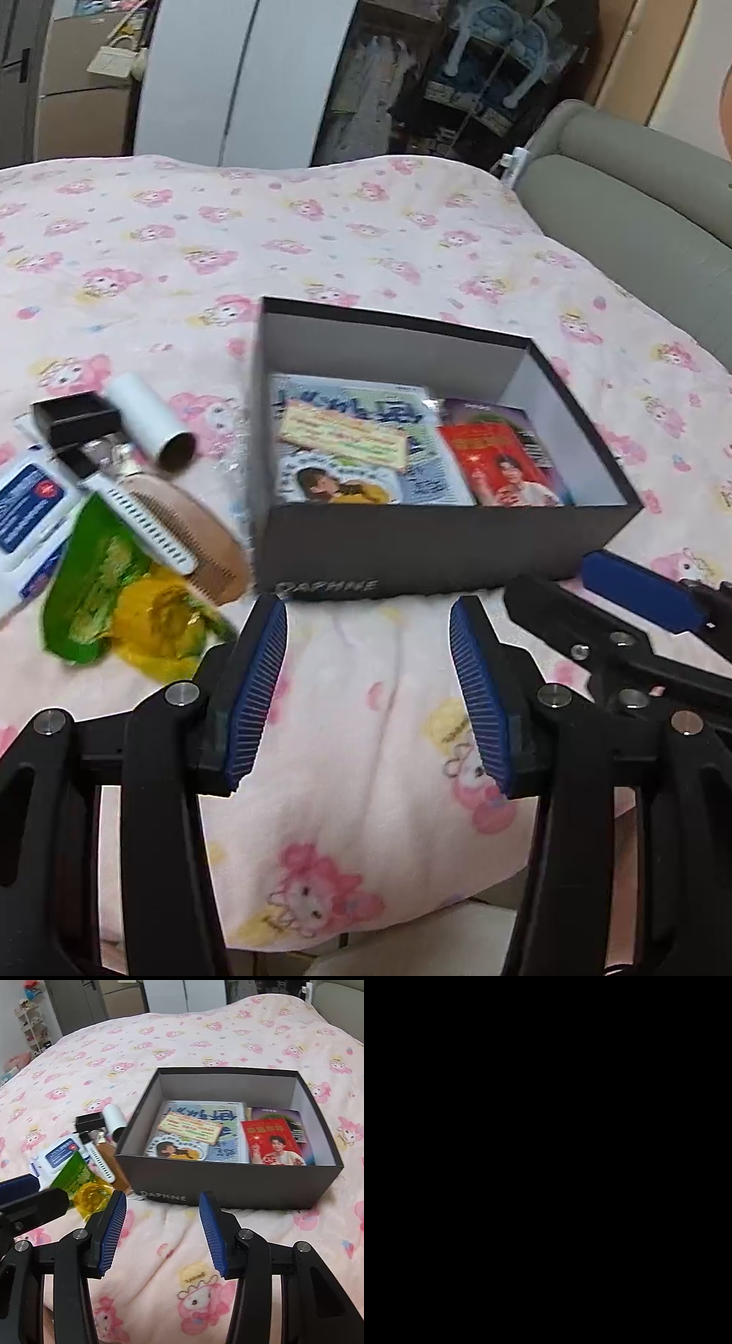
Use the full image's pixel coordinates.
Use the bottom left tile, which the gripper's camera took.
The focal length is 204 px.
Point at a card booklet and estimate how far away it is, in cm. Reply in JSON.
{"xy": [198, 1131], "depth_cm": 33.8}
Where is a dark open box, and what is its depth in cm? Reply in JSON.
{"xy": [230, 1184], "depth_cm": 23.3}
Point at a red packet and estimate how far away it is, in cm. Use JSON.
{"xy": [273, 1144], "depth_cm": 29.0}
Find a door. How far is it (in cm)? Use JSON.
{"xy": [72, 983], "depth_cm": 185.0}
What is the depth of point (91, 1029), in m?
1.110
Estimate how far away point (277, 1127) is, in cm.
31.1
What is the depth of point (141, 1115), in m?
0.322
